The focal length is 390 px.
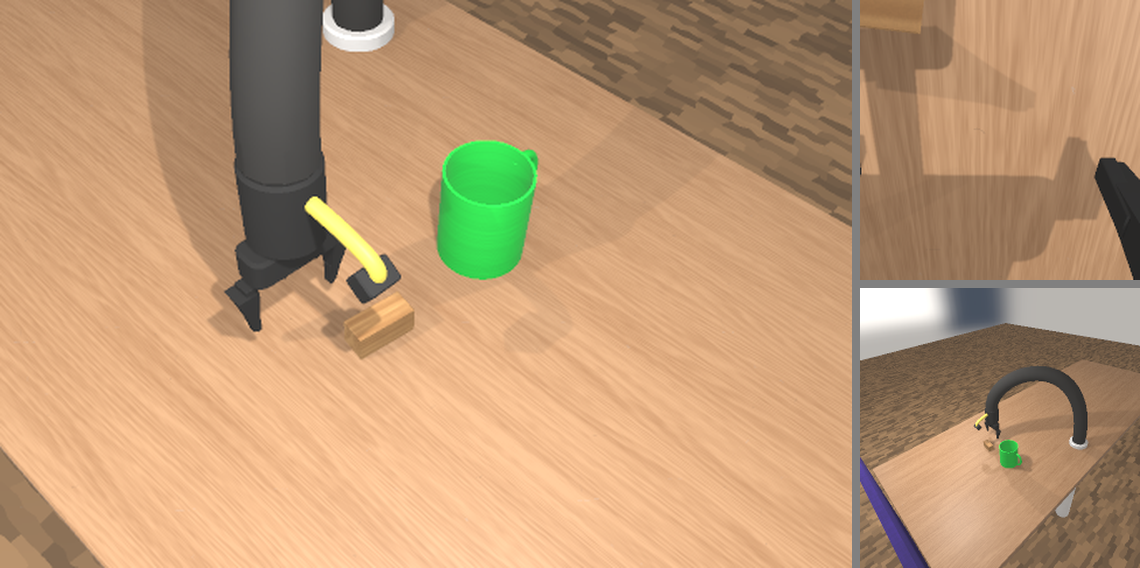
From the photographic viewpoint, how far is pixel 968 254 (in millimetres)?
201

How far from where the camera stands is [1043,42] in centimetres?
13.5

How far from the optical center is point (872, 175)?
0.529 feet

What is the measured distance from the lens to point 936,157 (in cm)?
16.0

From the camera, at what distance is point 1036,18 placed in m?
0.130

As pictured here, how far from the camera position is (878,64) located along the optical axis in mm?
131

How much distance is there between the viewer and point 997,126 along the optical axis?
0.507ft
